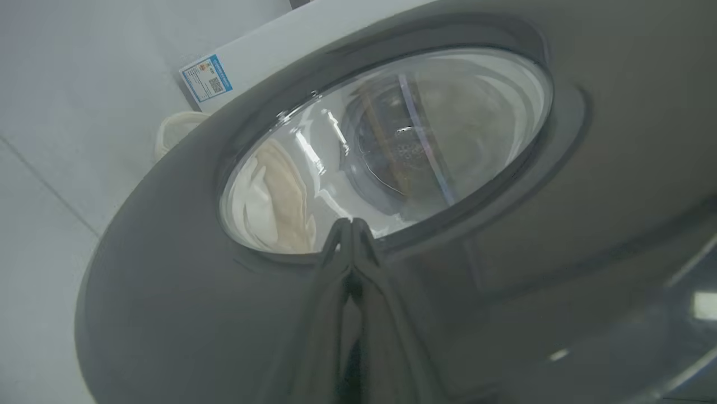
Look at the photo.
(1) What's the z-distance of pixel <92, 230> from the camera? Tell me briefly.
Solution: Its depth is about 46.7 cm.
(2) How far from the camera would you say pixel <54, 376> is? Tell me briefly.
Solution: 40.9 cm or so.
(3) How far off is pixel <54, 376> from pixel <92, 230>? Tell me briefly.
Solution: Roughly 24.0 cm in a straight line.
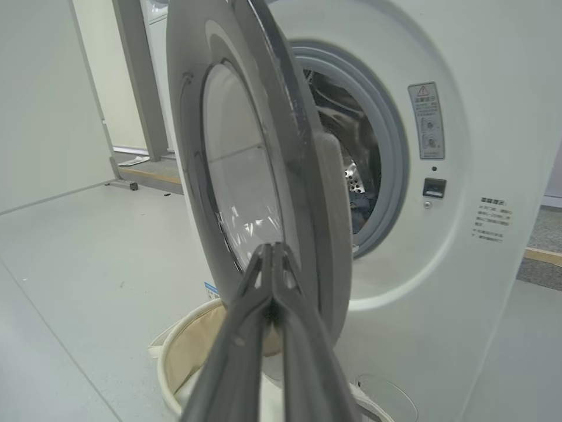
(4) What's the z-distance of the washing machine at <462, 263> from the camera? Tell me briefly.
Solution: Its depth is about 34.0 cm.
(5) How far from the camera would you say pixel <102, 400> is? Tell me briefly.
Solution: 61.0 cm or so.
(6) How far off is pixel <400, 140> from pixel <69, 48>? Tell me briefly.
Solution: Roughly 227.3 cm in a straight line.
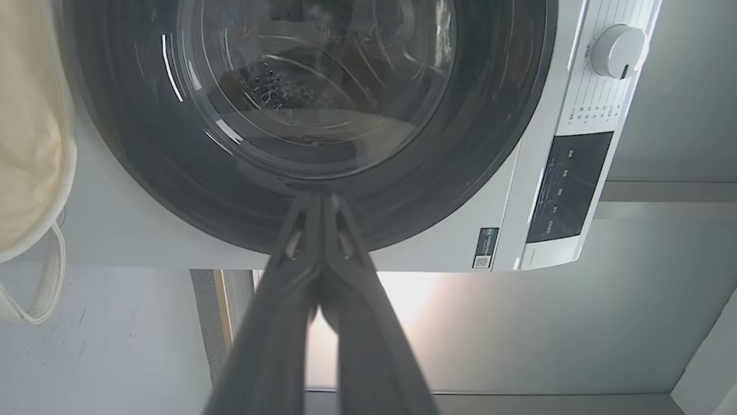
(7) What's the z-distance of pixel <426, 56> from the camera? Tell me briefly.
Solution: Its depth is about 45.3 cm.
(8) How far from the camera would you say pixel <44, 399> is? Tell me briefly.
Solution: 72.7 cm or so.
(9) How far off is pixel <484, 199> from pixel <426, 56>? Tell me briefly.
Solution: Roughly 19.6 cm in a straight line.
